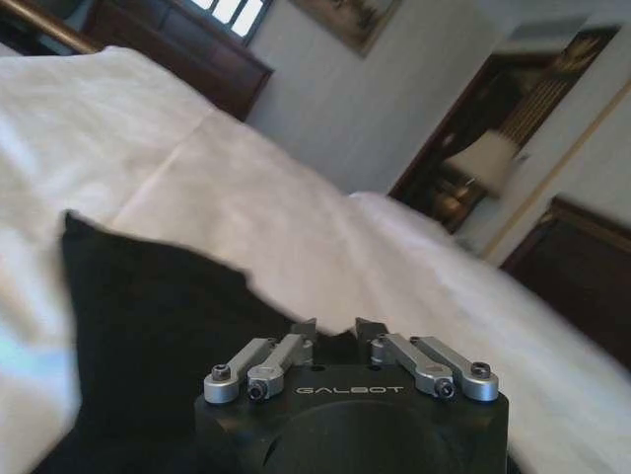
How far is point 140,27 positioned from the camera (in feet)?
8.164

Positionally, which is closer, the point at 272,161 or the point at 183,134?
the point at 183,134

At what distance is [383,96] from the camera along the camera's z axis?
3.442 m

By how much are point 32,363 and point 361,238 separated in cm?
77.2

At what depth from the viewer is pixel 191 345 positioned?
27.5 cm

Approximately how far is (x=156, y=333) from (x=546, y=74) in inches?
126.08

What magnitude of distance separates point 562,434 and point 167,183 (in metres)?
0.737

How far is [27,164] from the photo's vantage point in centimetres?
36.2

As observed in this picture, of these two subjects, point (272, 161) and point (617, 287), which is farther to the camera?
point (617, 287)

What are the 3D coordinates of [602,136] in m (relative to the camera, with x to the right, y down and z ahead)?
(1.570, -0.582, 2.122)

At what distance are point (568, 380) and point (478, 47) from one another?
3.485 m

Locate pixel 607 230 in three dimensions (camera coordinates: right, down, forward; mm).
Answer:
(1363, -56, 1812)

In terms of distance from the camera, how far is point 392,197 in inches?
149.30

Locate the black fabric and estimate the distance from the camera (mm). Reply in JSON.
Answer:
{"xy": [149, 316], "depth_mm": 274}

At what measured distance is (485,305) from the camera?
0.949 meters

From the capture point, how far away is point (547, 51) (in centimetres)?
282.3

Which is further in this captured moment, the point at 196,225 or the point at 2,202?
the point at 196,225

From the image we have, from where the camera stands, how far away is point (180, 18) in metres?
2.511
